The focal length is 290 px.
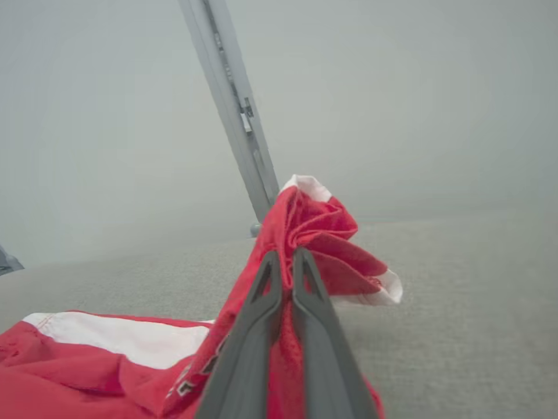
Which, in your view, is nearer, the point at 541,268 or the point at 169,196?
the point at 541,268

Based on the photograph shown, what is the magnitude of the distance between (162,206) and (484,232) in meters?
0.64

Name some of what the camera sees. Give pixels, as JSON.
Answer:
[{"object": "garment", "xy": [313, 226]}]

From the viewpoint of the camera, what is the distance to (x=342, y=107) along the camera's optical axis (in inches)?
19.44

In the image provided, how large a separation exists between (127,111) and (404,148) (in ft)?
1.81

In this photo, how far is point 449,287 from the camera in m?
0.21

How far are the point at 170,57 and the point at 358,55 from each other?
0.33 meters

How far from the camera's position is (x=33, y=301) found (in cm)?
37.9

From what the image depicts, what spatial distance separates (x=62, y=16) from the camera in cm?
51.3

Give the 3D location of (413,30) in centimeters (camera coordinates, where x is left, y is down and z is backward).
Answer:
(-19.9, -26.4, -41.2)

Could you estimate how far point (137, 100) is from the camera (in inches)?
22.50

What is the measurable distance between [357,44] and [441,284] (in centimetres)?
38.8

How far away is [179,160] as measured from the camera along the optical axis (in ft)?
2.03

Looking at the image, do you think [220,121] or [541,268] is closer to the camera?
[541,268]

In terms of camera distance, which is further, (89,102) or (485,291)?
(89,102)

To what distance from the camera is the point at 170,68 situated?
526mm

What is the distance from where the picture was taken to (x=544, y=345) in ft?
0.51

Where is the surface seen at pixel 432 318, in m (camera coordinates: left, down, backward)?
(-0.104, 0.073, -0.190)
